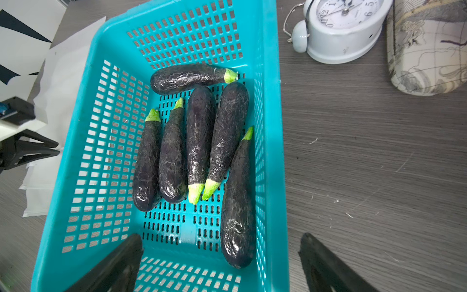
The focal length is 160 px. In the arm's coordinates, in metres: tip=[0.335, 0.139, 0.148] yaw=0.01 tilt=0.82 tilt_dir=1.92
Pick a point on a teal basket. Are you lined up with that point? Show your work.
Teal basket: at (268, 151)
Going straight down, the gripper lands at: (255, 221)
Error right in the image ~ 0.026 m
Error up in the image ~ 0.055 m
Image right, in the arm's axes = (cos(yaw), sin(yaw)) = (cos(0.01), sin(0.01)) = (1.000, 0.010)
Image up, in the arm's axes = (-sin(yaw), cos(yaw)) = (-0.010, 1.000)
Move = error right * image right + error up * image up = 0.026 * (1.000, 0.010) + 0.055 * (-0.010, 1.000) = (0.025, 0.055) m
New position = tip + move = (0.335, 0.139) + (0.025, 0.055) = (0.360, 0.194) m
Distance to move = sqrt(0.025**2 + 0.055**2) = 0.060 m
Lined up (within 0.02 m)? 0.060 >= 0.02, so no
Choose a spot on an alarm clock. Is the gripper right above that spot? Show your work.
Alarm clock: at (346, 30)
Going straight down, the gripper lands at: (255, 221)
Error right in the image ~ 0.116 m
Error up in the image ~ 0.195 m
Image right, in the arm's axes = (cos(yaw), sin(yaw)) = (cos(0.01), sin(0.01)) = (1.000, 0.010)
Image up, in the arm's axes = (-sin(yaw), cos(yaw)) = (-0.010, 1.000)
Move = error right * image right + error up * image up = 0.116 * (1.000, 0.010) + 0.195 * (-0.010, 1.000) = (0.114, 0.196) m
New position = tip + move = (0.335, 0.139) + (0.114, 0.196) = (0.449, 0.335) m
Distance to move = sqrt(0.114**2 + 0.196**2) = 0.227 m
Lined up (within 0.02 m)? 0.227 >= 0.02, so no
